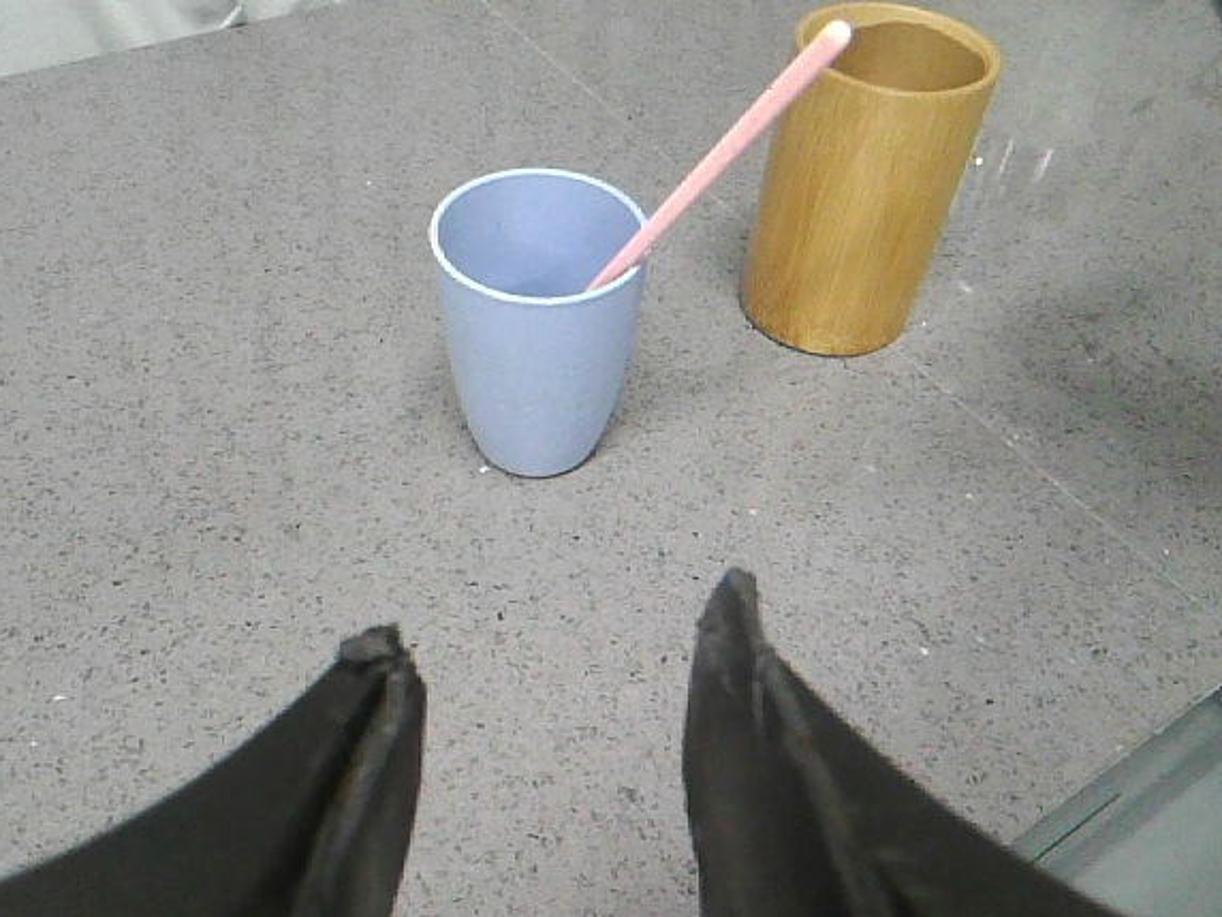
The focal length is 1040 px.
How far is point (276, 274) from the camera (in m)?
0.52
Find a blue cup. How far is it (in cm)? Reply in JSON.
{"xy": [541, 347], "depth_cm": 36.3}
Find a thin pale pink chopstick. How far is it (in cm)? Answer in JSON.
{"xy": [723, 148], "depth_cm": 30.4}
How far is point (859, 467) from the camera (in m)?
0.45
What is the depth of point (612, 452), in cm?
44.7
